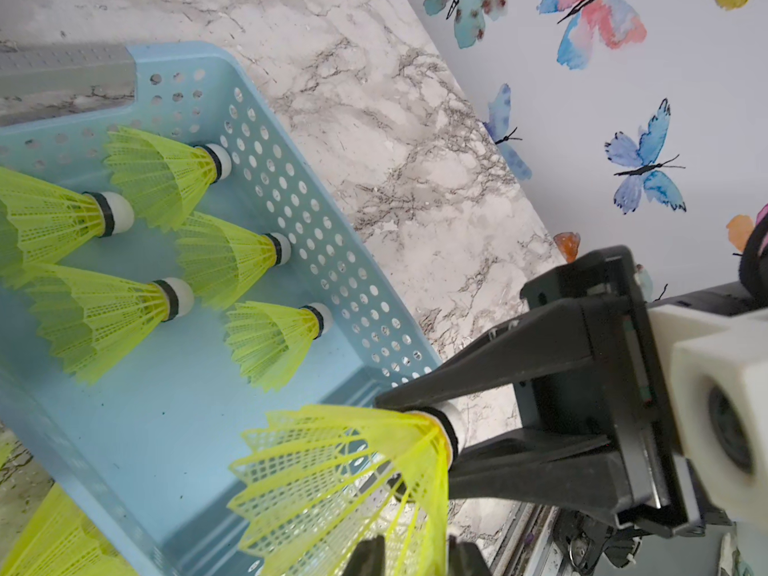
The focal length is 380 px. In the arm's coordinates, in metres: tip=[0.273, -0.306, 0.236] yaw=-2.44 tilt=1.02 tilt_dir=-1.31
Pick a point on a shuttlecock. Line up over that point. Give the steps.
Shuttlecock: at (25, 219)
Going straight down, the gripper lands at: (231, 533)
Error right in the picture ≈ -0.139 m
Error up in the picture ≈ 0.147 m
Picture right, in the arm's axes = (cos(yaw), sin(yaw)) = (cos(-2.44), sin(-2.44)) = (-0.764, -0.645)
Picture up, in the arm's axes = (-sin(yaw), cos(yaw)) = (0.645, -0.764)
Move = error right * picture right + error up * picture up = -0.139 * (-0.764, -0.645) + 0.147 * (0.645, -0.764) = (0.201, -0.023) m
Goal = tip + move = (0.273, -0.306) + (0.201, -0.023) = (0.474, -0.329) m
Length of the move = sqrt(0.201^2 + (-0.023)^2) = 0.202 m
Lined up already (within 0.02 m)? 0.202 >= 0.02, so no
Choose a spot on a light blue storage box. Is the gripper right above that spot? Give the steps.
Light blue storage box: at (136, 439)
Going straight down, the gripper lands at: (231, 533)
Error right in the picture ≈ -0.067 m
Error up in the picture ≈ 0.053 m
Picture right, in the arm's axes = (cos(yaw), sin(yaw)) = (cos(-2.44), sin(-2.44)) = (-0.764, -0.645)
Picture up, in the arm's axes = (-sin(yaw), cos(yaw)) = (0.645, -0.764)
Move = error right * picture right + error up * picture up = -0.067 * (-0.764, -0.645) + 0.053 * (0.645, -0.764) = (0.085, 0.003) m
Goal = tip + move = (0.273, -0.306) + (0.085, 0.003) = (0.358, -0.303) m
Length of the move = sqrt(0.085^2 + 0.003^2) = 0.085 m
Lined up (within 0.02 m)? 0.085 >= 0.02, so no
